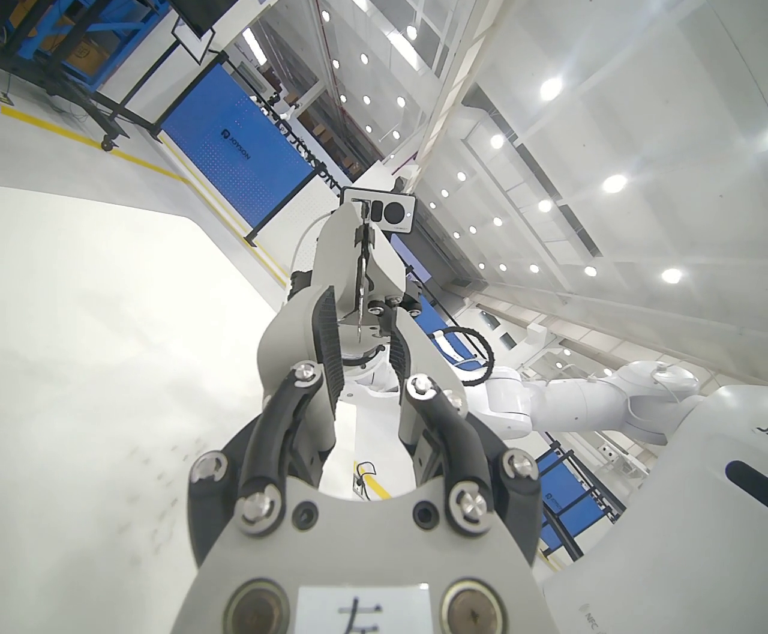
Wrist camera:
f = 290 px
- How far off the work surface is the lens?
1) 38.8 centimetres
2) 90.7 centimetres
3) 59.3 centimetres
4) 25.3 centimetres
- 4)
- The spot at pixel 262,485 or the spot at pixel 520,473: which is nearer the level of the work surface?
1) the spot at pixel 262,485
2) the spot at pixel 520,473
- 1)
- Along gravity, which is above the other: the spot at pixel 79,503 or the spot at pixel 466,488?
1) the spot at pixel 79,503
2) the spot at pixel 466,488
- 2)
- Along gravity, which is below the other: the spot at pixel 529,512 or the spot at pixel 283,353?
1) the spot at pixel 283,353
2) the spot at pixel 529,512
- 1)
